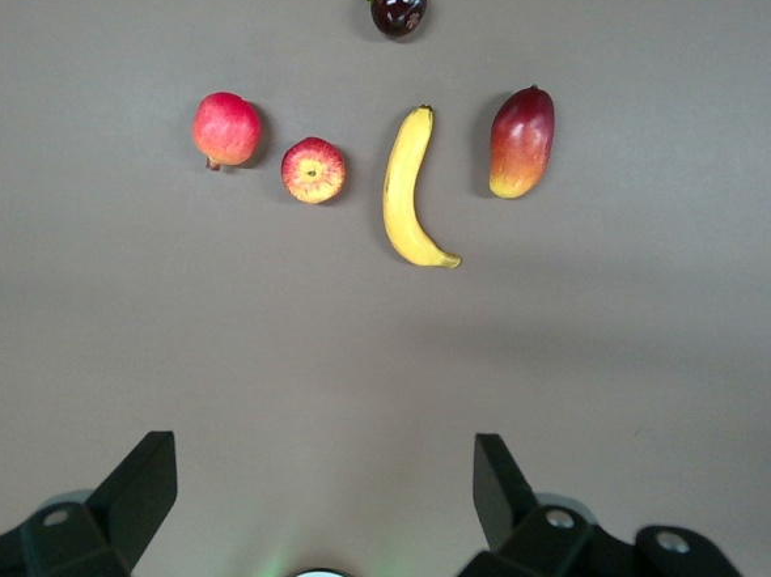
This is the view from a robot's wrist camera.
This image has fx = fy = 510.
**Question:** Holding the gripper in place, does the banana at column 411, row 242 have to shift left to align with it horizontally?
**Answer:** Yes

**Question:** gripper needs to line up with the apple at column 313, row 170. which way should it move sideways, left or right?
**Answer:** left

**Question:** In this image, which way should the gripper move vertically to get farther from the apple at column 313, row 170? Answer up or down.
**Answer:** down

**Question:** Would the fingertips stop short of the apple at column 313, row 170 with the gripper advancing 0.21 m?
**Answer:** Yes

**Question:** Should the gripper be moved down or up in the picture so that it moves away from the banana at column 411, row 242?
**Answer:** down

